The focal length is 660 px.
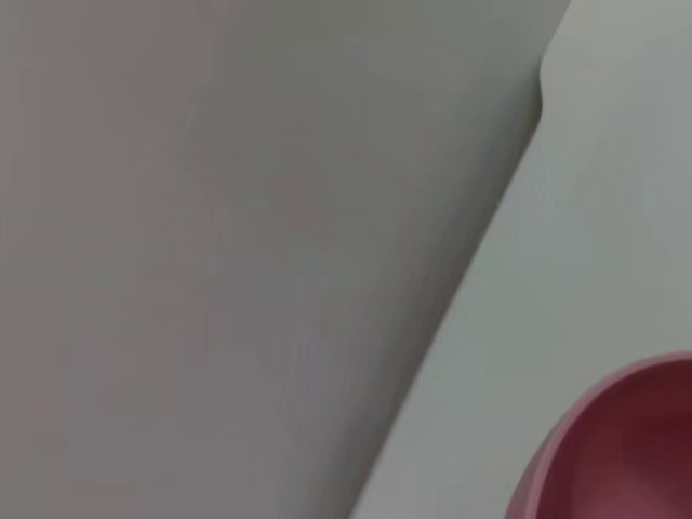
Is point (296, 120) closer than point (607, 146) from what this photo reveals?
Yes

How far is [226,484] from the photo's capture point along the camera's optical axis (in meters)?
0.367

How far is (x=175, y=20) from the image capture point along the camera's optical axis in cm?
29.4

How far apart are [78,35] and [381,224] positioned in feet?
0.658

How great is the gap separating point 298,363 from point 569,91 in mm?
251

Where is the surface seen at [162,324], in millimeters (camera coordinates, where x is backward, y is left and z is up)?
(-321, 86, -31)

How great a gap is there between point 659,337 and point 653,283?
0.098 feet

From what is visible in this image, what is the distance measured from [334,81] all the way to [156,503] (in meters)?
0.240

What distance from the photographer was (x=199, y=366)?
340 mm

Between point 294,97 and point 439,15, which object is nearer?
point 294,97

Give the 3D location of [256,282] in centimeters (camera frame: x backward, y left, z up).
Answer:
(-35.3, 4.4, -1.1)

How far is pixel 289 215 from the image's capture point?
0.357m

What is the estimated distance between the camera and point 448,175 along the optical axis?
433mm

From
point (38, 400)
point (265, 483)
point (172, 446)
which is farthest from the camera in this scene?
point (265, 483)

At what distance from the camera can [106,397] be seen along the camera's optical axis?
12.21 inches

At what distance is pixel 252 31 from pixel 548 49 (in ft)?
0.799

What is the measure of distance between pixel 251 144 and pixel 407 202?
122 millimetres

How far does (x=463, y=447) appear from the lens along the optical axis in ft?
1.230

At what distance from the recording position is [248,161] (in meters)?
0.333

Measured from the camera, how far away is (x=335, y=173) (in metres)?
0.372

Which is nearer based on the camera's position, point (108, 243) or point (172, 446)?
point (108, 243)

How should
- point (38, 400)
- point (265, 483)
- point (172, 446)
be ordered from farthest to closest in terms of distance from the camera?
point (265, 483)
point (172, 446)
point (38, 400)

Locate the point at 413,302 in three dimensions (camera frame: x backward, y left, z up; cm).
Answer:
(-43.8, -5.0, -2.7)
